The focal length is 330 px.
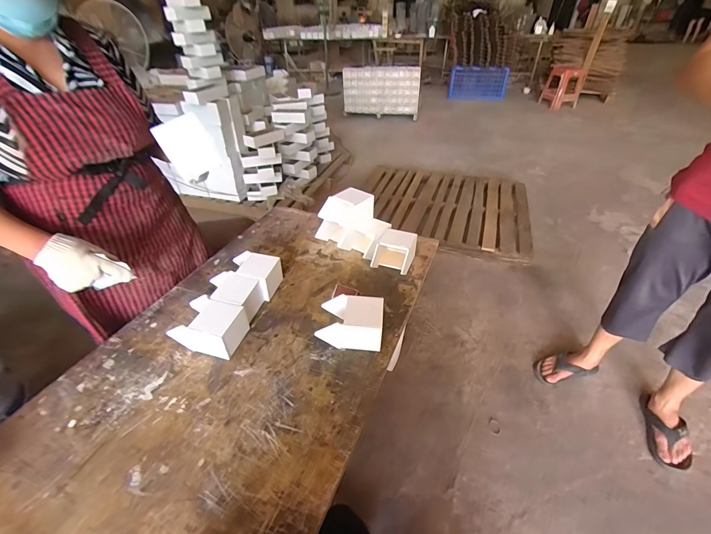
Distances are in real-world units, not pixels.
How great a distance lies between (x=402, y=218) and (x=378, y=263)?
1322 mm

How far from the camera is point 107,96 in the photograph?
64.9cm

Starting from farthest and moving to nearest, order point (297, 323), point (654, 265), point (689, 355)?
1. point (689, 355)
2. point (654, 265)
3. point (297, 323)

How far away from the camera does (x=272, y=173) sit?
233.1 cm

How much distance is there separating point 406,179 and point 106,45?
229.1 centimetres

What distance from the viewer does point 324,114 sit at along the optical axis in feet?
8.599

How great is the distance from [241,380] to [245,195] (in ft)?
6.431

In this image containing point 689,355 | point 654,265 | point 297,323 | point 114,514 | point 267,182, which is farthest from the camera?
point 267,182

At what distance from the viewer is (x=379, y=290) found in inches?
36.97

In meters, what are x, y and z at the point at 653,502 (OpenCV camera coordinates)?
(0.924, 0.730, 1.028)

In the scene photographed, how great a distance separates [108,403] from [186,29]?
178.8cm

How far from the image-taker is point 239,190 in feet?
7.826

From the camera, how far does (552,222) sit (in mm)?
2321

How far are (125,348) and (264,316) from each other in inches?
13.10

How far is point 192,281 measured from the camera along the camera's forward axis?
99.4 centimetres

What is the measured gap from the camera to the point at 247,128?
2.102 m

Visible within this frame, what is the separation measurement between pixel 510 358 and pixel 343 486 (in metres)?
0.886

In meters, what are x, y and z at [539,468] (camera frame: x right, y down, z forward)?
(0.618, 0.678, 1.114)

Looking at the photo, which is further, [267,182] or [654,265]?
[267,182]

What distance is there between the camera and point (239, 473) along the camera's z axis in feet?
1.893

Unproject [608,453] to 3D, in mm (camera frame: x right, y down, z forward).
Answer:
(879, 646, 1151)

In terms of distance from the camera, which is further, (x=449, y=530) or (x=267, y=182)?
(x=267, y=182)

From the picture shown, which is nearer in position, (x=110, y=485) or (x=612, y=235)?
(x=110, y=485)
